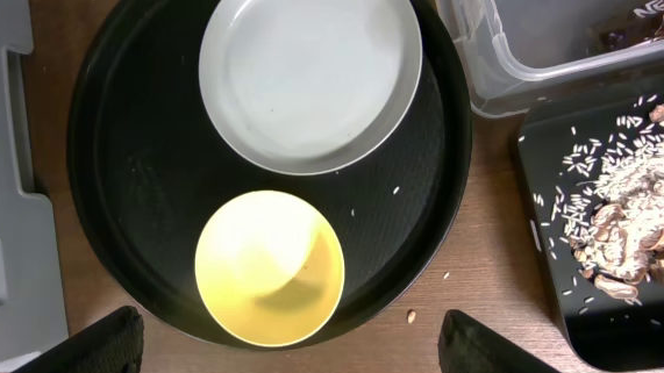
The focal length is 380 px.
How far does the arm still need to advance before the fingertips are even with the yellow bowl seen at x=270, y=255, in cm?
About 20.2 centimeters
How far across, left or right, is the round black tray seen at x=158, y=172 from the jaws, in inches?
Left by 5.0 inches
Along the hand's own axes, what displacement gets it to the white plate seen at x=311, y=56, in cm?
Right by 1.7 centimeters, up by 4.1 centimeters, forward by 27.2 centimeters
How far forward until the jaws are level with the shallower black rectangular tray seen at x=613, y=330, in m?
About 0.138 meters
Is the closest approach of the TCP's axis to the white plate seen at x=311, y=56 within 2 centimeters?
Nope
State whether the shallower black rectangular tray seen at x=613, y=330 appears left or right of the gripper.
Right
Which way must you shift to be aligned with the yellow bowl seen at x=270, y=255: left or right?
Left
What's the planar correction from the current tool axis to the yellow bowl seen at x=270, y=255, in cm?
Left by 1.7 centimeters, down by 11.6 centimeters
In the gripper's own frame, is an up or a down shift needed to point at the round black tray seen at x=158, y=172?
Down
